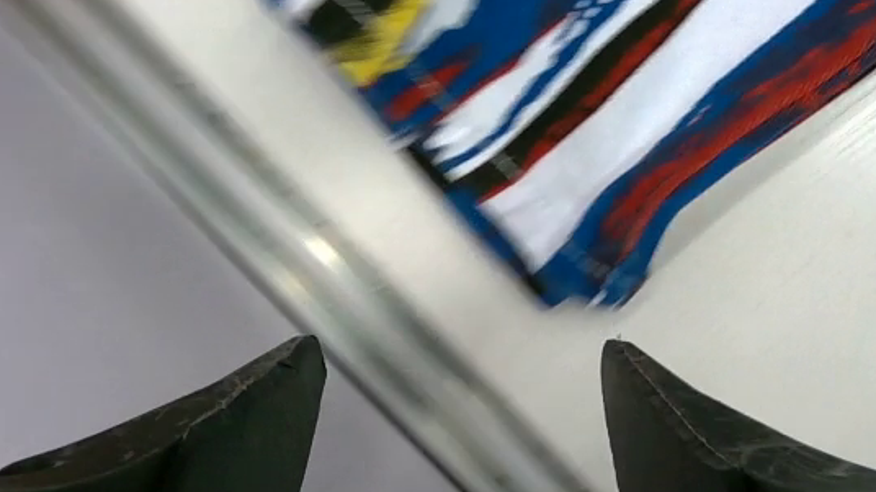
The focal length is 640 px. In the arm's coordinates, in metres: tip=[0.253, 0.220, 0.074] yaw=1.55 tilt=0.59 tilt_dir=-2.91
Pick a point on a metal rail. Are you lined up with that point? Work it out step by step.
Metal rail: pixel (379, 327)
Where the gripper would land: (502, 271)
Gap right in the image ≈ -0.045 m
Gap up in the image ≈ -0.024 m
Image right, in the arm's axes = (cos(yaw), sin(yaw)) = (cos(1.55), sin(1.55)) = (0.021, 1.000)
Image up, in the arm's axes = (-sin(yaw), cos(yaw)) = (-1.000, 0.021)
Move = gap right · image right + gap up · image up = -0.045 · (0.021, 1.000) + (-0.024) · (-1.000, 0.021) = (0.023, -0.046) m
Goal = tip + move = (0.253, 0.220) + (0.023, -0.046) = (0.276, 0.174) m
Distance to move = √(0.023² + (-0.046)²) = 0.051 m
Lined up (within 0.02 m)? 0.051 ≥ 0.02, so no
